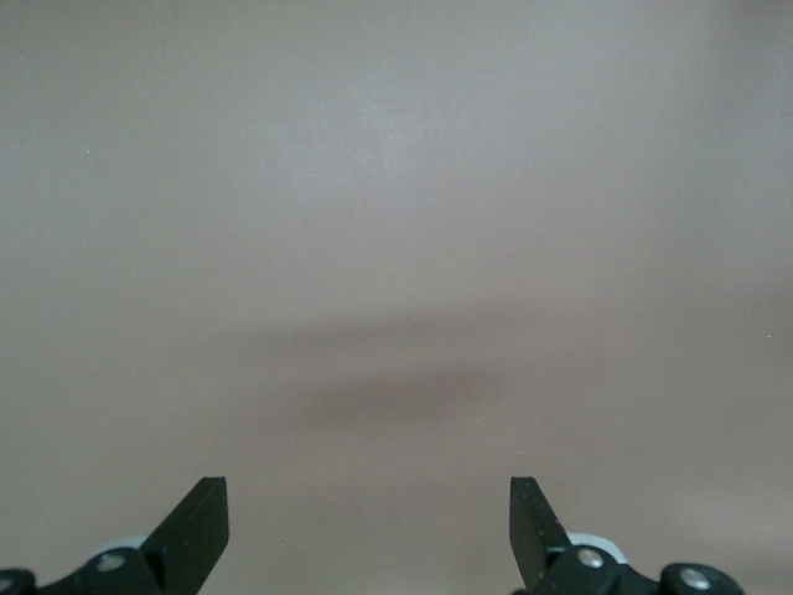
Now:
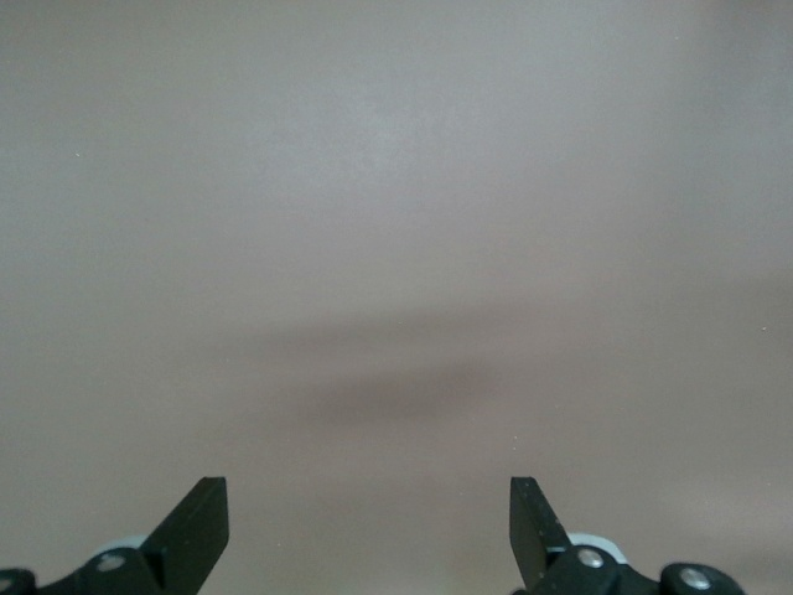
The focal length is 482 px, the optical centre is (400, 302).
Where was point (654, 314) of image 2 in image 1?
[660, 319]
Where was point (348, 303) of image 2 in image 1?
[356, 304]
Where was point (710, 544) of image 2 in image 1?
[710, 549]
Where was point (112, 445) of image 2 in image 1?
[115, 444]
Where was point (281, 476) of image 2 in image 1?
[285, 477]
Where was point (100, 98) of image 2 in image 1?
[111, 95]
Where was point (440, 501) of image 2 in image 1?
[443, 503]
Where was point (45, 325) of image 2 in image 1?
[50, 322]
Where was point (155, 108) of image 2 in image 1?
[166, 106]
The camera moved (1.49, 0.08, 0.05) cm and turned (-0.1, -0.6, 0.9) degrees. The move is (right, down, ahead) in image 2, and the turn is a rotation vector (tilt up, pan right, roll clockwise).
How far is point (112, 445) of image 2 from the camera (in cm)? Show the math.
In image 1: (115, 444)
Lens distortion: small
With the camera's turn undone = (115, 444) rotated by (0.1, 0.6, -0.9) degrees = (124, 447)
Shift in x = 124 - 112 = 12 px
Pixels from centre = 124 - 400 = -276 px
Depth = (focal length * move right - pixels from centre * move ahead) / shift = (482 * 1.49 - (-276) * 0.05) / 12 = (718.18 - (-13.8)) / 12 = 731.98 / 12 = 61.0 cm
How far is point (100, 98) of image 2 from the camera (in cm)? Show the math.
In image 1: (111, 95)
Lens distortion: small
With the camera's turn undone = (111, 95) rotated by (0.1, 0.6, -0.9) degrees = (114, 100)
Shift in x = 114 - 100 = 14 px
Pixels from centre = 114 - 400 = -286 px
Depth = (focal length * move right - pixels from centre * move ahead) / shift = (482 * 1.49 - (-286) * 0.05) / 14 = (718.18 - (-14.3)) / 14 = 732.48 / 14 = 52.3 cm
